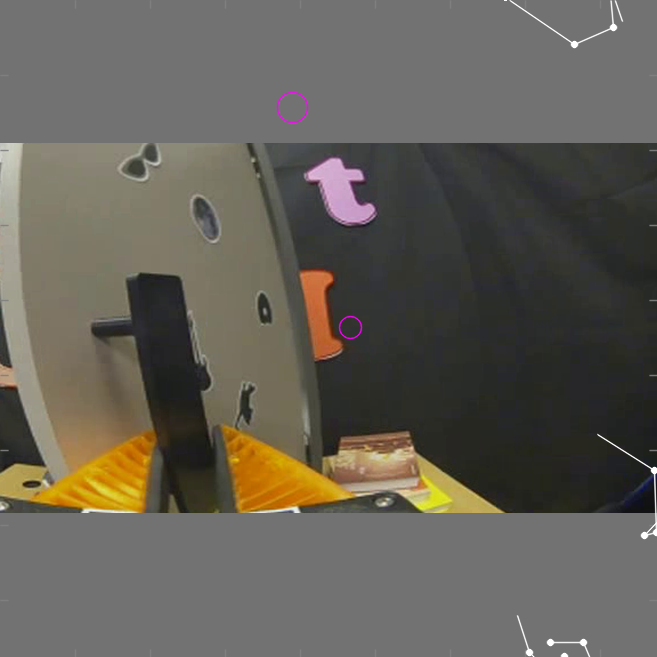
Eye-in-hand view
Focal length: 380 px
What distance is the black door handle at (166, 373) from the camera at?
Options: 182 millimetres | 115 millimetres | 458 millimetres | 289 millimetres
115 millimetres
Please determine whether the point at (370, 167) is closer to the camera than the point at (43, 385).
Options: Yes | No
No
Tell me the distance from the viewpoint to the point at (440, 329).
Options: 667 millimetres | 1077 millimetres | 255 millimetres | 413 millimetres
1077 millimetres
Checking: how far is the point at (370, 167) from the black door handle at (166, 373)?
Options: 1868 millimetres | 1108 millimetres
1108 millimetres
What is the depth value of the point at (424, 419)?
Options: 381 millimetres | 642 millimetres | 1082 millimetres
1082 millimetres
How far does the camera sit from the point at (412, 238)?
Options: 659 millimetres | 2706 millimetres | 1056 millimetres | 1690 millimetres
1056 millimetres
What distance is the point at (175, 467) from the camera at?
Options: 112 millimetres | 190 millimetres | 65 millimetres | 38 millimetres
112 millimetres
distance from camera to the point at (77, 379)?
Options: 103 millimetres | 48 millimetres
103 millimetres
